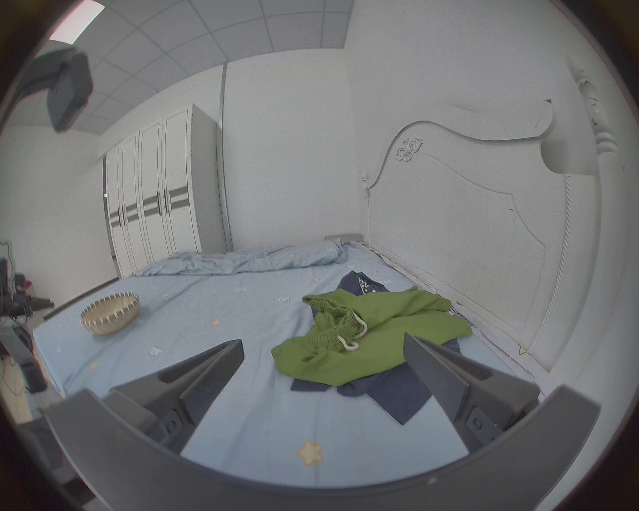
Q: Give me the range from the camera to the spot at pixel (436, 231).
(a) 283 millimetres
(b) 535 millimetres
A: (b)
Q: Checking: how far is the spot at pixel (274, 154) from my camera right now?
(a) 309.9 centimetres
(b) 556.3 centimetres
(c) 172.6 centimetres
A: (c)
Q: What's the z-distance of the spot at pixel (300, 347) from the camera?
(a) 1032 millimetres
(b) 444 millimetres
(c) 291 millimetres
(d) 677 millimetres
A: (c)
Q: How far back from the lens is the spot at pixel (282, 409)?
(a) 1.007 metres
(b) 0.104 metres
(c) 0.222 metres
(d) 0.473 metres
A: (c)
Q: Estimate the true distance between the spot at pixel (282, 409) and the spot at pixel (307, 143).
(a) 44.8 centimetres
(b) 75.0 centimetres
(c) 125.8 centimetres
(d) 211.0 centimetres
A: (d)
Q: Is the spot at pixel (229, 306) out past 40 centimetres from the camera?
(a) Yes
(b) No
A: (a)
